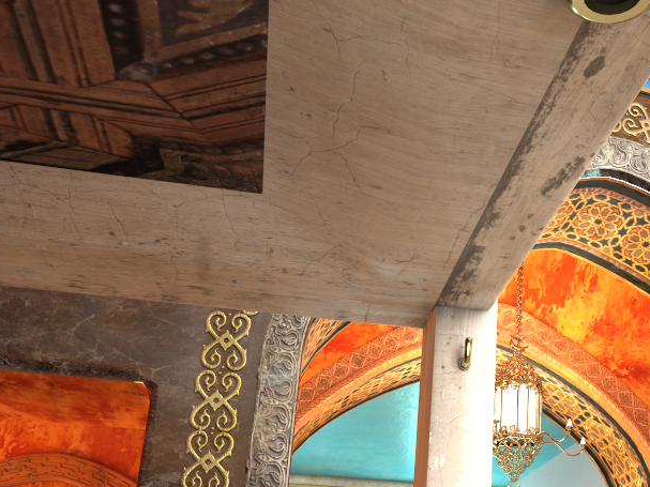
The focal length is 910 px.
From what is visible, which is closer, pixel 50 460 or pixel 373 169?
pixel 373 169

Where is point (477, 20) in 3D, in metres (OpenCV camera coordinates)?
(0.29, -0.42, 1.80)

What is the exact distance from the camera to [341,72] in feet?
6.86

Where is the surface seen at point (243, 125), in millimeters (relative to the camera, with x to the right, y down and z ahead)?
(-202, -287, 2407)

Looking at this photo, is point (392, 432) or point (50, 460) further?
point (392, 432)

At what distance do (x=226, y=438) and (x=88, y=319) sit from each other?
101cm

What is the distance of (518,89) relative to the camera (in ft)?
6.48

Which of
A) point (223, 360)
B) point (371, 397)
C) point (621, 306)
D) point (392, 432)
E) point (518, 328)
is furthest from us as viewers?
point (392, 432)

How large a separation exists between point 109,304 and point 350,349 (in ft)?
12.1

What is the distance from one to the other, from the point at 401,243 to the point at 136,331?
9.34ft

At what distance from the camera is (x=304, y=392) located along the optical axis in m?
8.40

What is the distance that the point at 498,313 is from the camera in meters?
8.69

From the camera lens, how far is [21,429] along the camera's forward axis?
8.10 metres

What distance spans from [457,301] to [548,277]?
19.4 feet

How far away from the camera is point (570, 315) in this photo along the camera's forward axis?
28.8ft

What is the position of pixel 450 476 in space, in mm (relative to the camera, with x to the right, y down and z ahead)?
(407, 747, 2849)

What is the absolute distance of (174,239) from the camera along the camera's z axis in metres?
2.88

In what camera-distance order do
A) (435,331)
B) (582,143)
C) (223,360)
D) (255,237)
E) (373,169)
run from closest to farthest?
(582,143), (373,169), (255,237), (435,331), (223,360)

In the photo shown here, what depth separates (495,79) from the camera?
1955mm

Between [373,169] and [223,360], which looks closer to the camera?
[373,169]

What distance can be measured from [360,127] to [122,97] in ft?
1.89

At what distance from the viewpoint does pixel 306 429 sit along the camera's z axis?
28.9 ft

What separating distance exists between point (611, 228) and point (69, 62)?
4.90 metres
